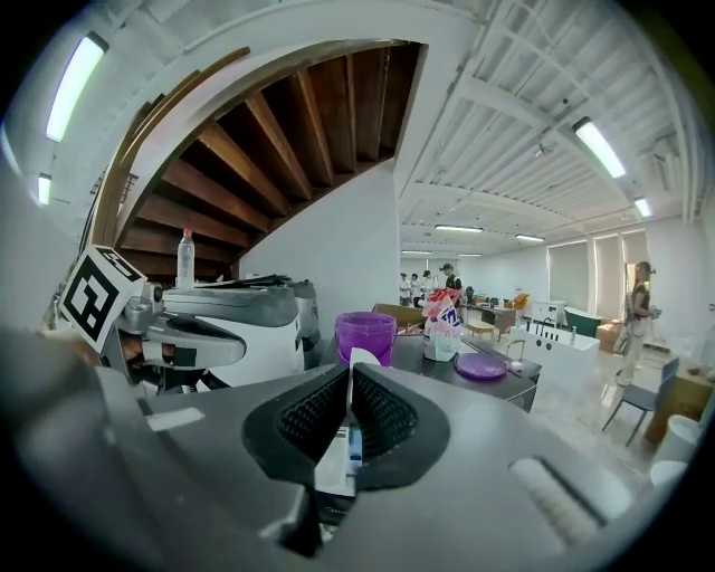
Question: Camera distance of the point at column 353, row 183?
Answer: 1.63m

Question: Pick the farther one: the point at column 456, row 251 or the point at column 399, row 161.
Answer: The point at column 456, row 251

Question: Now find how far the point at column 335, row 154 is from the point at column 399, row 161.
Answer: 0.68m

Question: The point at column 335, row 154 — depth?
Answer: 1.29m

